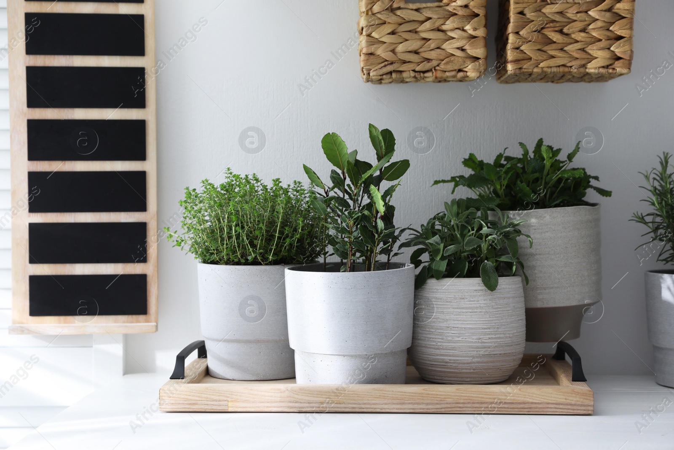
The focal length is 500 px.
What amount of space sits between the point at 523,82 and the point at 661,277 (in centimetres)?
45

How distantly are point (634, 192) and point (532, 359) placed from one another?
16.0 inches

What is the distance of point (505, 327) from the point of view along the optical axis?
780 millimetres

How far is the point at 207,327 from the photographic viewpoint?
869mm

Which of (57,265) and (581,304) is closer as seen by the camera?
(581,304)

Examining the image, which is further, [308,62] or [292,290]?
[308,62]

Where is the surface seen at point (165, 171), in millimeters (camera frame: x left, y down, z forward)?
(362, -114, 1049)

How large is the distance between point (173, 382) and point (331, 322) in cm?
29

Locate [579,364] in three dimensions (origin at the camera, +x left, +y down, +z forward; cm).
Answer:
(-40, 23, 81)

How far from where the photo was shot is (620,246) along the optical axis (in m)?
1.03

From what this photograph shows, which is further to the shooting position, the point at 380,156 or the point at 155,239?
the point at 155,239

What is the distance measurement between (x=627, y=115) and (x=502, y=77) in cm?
29

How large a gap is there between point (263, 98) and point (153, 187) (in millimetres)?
297

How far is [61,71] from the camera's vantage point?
102 cm

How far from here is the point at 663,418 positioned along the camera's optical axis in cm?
76

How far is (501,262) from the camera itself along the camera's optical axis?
2.75 feet

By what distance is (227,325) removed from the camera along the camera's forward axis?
849 millimetres

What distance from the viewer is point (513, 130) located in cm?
103

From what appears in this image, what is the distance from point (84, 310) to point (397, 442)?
717mm

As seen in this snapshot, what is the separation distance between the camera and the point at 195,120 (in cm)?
105

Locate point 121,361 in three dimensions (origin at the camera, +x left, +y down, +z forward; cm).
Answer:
(45, 29, 104)
